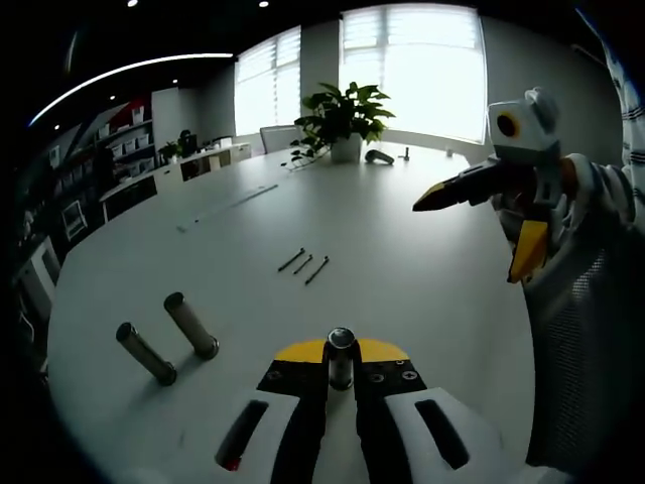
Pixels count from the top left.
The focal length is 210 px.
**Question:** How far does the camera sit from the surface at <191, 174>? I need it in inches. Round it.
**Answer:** 118 in.

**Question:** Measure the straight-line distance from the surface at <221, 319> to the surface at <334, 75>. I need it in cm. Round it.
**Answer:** 298 cm.

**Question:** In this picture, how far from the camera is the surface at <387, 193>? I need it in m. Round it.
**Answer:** 0.50 m.

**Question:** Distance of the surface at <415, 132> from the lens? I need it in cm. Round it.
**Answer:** 208 cm.

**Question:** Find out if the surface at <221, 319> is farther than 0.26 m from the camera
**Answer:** No.

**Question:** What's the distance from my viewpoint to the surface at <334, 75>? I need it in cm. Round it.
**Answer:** 210 cm.

